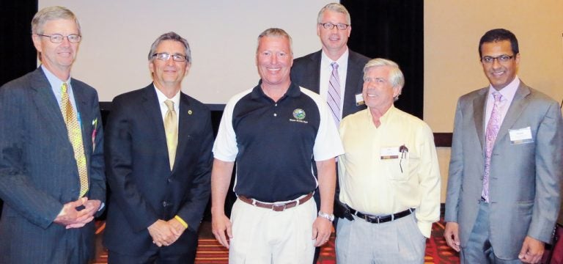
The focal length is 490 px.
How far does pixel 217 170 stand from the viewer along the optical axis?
2.61m

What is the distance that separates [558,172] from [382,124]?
95 centimetres

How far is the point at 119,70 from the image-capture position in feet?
18.9

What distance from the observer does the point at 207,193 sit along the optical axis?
273cm

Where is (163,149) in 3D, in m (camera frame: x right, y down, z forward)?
(-0.61, 0.09, 2.52)

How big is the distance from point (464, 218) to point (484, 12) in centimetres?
448

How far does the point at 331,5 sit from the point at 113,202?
1799 millimetres

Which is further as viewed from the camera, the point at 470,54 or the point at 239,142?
the point at 470,54

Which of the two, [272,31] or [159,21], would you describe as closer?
[272,31]

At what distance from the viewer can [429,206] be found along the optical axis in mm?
2551

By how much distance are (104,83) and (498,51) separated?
14.8ft

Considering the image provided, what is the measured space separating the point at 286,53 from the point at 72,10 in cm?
413

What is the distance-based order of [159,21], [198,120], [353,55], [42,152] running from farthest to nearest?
[159,21] → [353,55] → [198,120] → [42,152]

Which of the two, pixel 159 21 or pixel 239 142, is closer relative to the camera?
pixel 239 142

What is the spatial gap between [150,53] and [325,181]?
115cm

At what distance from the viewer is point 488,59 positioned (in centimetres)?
265

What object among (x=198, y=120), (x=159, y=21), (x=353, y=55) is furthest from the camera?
(x=159, y=21)

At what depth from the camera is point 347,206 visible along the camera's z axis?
2.63 m

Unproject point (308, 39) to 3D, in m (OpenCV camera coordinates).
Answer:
(0.33, -1.09, 5.80)

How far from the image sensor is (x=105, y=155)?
8.32 ft

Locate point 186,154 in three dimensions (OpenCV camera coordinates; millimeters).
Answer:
(-501, 118, 2578)

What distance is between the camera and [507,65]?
8.58 ft

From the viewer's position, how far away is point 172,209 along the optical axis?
2.58m
